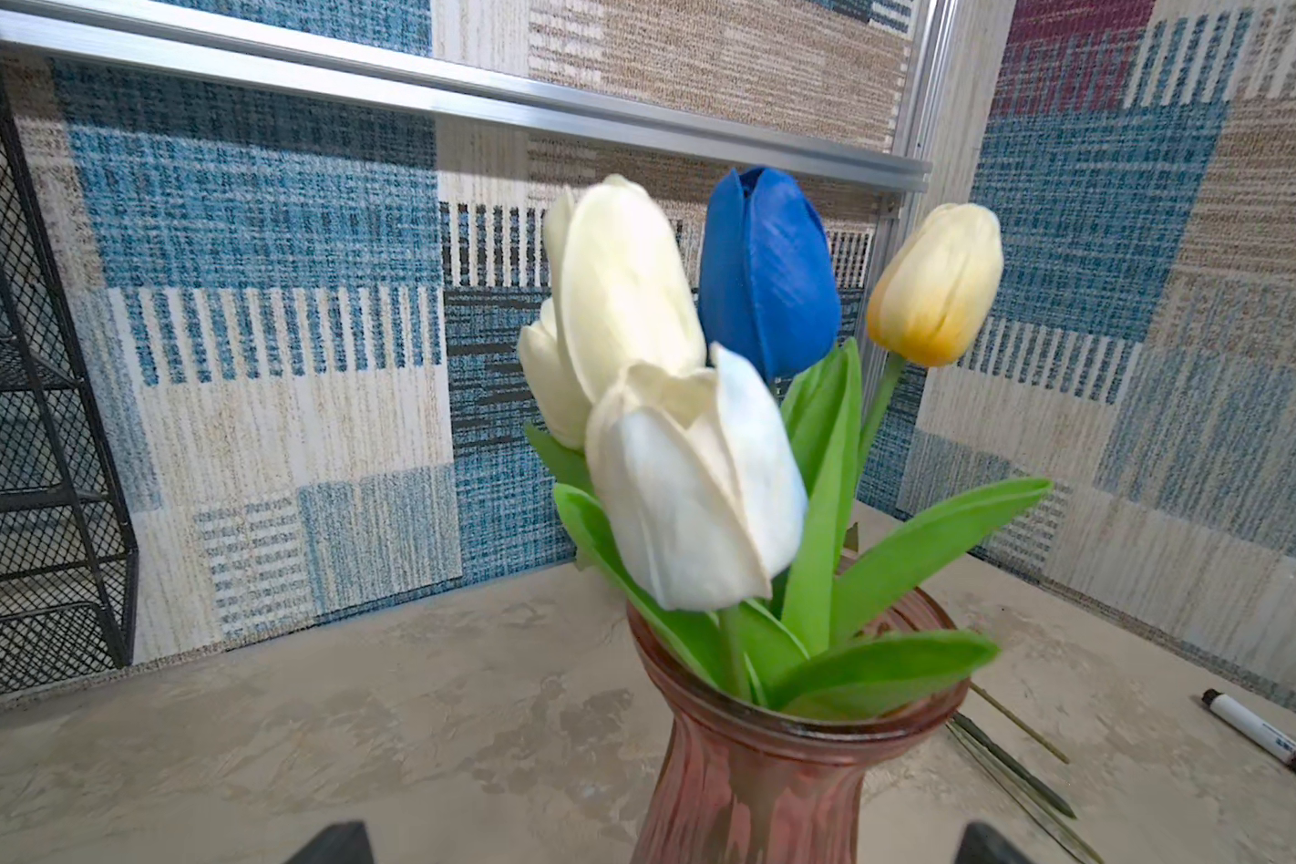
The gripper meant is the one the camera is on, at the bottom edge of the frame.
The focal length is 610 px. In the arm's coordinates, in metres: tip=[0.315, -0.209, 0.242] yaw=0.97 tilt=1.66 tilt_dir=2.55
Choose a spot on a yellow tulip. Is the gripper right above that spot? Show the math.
Yellow tulip: pixel (930, 299)
Going straight down, the gripper lands: below the picture
Gap right in the picture ≈ 0.071 m
Gap up in the picture ≈ 0.115 m
Picture right, in the arm's axes = (cos(yaw), sin(yaw)) = (cos(0.97), sin(0.97)) = (0.565, 0.825)
Picture up, in the arm's axes = (-sin(yaw), cos(yaw)) = (-0.825, 0.565)
Move = gap right × picture right + gap up × picture up = 0.071 × (0.565, 0.825) + 0.115 × (-0.825, 0.565) = (-0.055, 0.124) m
Goal = tip + move = (0.315, -0.209) + (-0.055, 0.124) = (0.260, -0.085) m
Distance to move = √((-0.055)² + 0.124²) = 0.136 m
Lined up (within 0.02 m)? 0.136 ≥ 0.02, so no
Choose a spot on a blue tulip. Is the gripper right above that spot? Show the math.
Blue tulip: pixel (766, 291)
Going straight down, the gripper lands: below the picture
Gap right in the picture ≈ 0.016 m
Gap up in the picture ≈ 0.067 m
Picture right, in the arm's axes = (cos(yaw), sin(yaw)) = (cos(0.97), sin(0.97)) = (0.565, 0.825)
Picture up, in the arm's axes = (-sin(yaw), cos(yaw)) = (-0.825, 0.565)
Move = gap right × picture right + gap up × picture up = 0.016 × (0.565, 0.825) + 0.067 × (-0.825, 0.565) = (-0.046, 0.051) m
Goal = tip + move = (0.315, -0.209) + (-0.046, 0.051) = (0.269, -0.158) m
Distance to move = √((-0.046)² + 0.051²) = 0.069 m
Lined up (within 0.02 m)? 0.069 ≥ 0.02, so no
